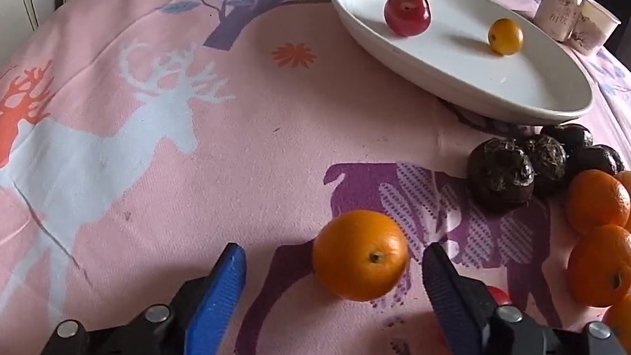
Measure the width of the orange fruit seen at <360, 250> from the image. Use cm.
Close to 3.4 cm.
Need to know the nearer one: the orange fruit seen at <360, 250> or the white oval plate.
The orange fruit is closer.
